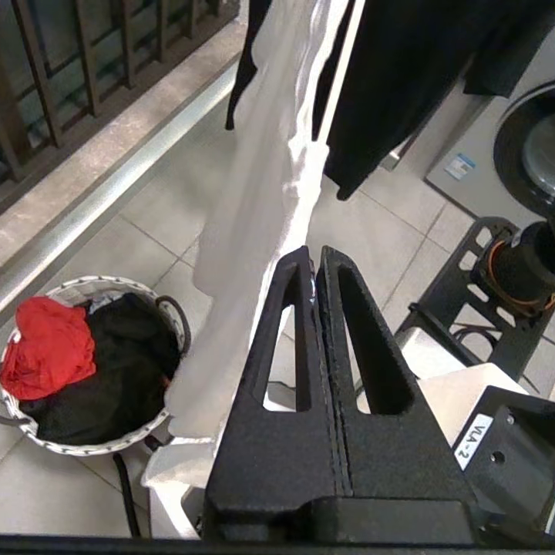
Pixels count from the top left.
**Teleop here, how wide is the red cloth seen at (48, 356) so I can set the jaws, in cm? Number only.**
17.7

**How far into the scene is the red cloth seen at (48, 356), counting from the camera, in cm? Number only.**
98.0

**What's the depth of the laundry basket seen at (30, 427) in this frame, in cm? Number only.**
96.8

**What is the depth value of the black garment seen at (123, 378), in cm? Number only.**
104.0

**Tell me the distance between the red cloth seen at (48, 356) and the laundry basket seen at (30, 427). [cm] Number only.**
14.0

